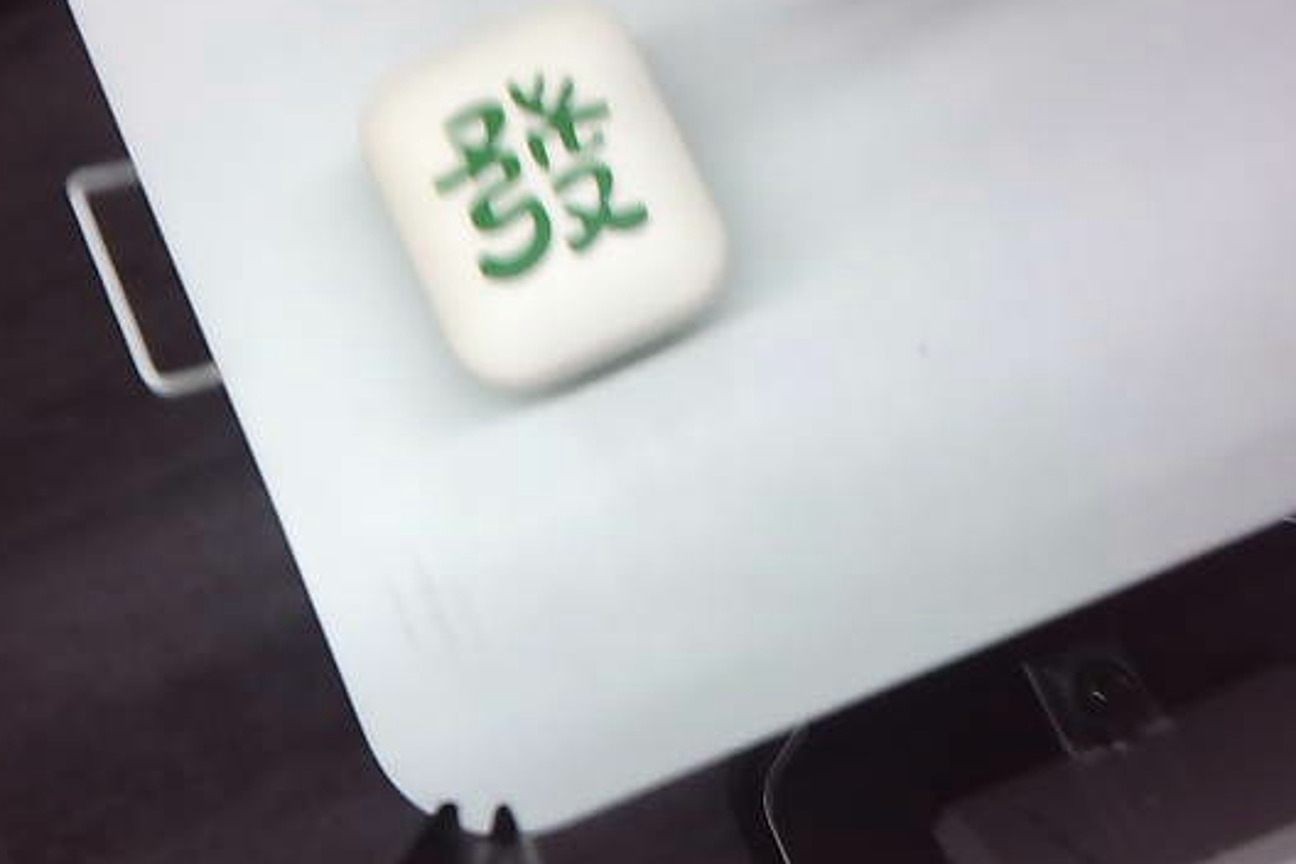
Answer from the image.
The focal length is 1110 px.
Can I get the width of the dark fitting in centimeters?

7 cm

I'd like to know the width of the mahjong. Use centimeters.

8 cm

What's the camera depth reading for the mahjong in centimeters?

30 cm

